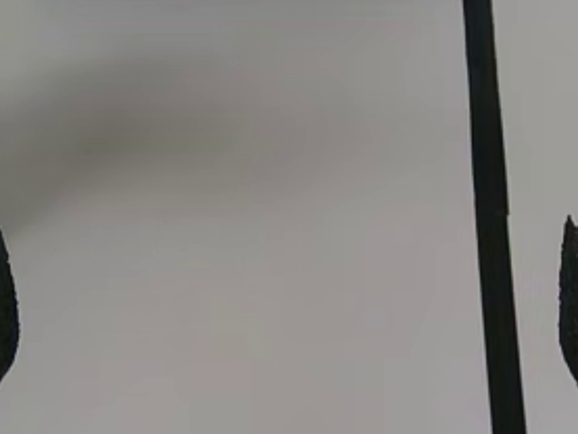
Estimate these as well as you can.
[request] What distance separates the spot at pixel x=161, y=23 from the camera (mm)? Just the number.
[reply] 517
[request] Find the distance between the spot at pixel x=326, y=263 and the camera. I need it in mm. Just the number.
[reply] 454
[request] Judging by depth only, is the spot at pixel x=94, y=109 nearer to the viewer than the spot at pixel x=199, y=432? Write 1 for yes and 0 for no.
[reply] 0
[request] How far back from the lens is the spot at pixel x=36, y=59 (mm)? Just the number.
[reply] 509
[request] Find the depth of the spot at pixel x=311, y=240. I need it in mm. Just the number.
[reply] 459
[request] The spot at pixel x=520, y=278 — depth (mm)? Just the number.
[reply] 448
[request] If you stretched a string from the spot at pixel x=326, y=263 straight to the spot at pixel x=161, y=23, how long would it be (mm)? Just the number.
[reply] 189
